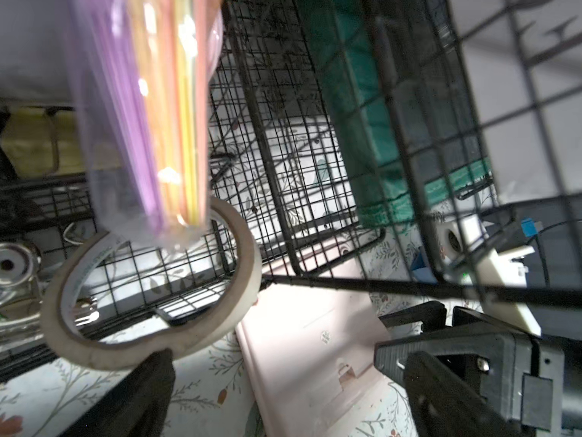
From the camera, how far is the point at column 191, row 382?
158 millimeters
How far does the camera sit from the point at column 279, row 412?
179 millimeters
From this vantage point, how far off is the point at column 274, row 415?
178 millimeters
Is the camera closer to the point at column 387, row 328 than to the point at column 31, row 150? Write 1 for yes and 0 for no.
0
